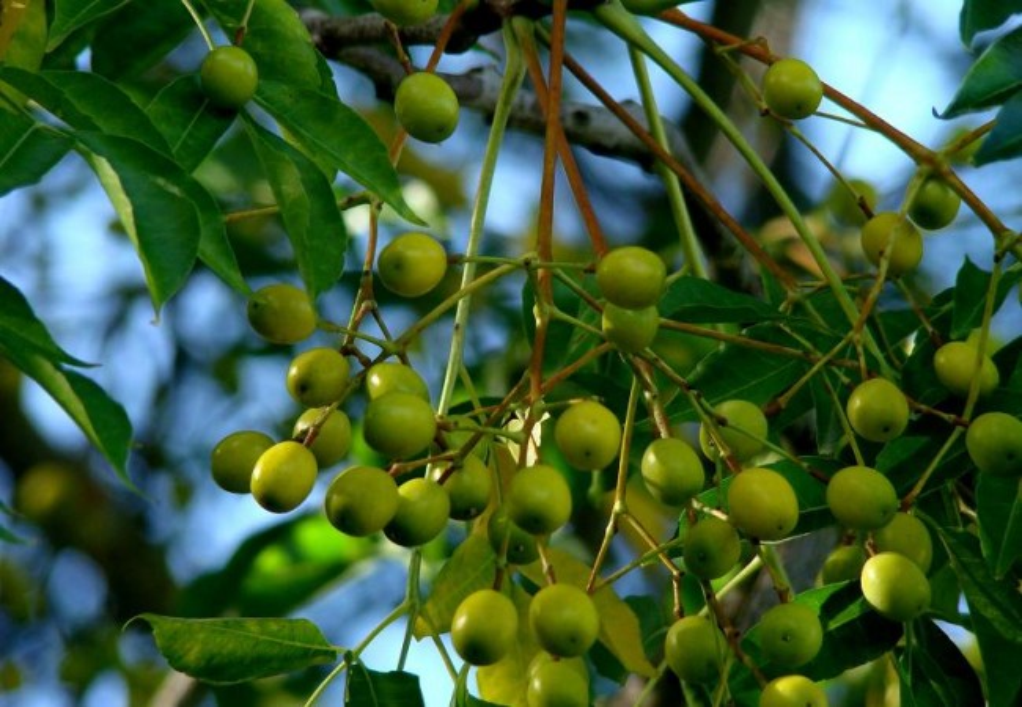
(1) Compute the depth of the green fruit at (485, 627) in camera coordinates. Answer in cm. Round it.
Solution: 52 centimeters
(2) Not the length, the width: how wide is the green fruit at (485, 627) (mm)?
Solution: 13 millimeters
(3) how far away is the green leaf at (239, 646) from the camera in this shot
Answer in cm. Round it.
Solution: 55 centimeters
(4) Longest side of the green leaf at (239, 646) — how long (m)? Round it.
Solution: 0.04 meters
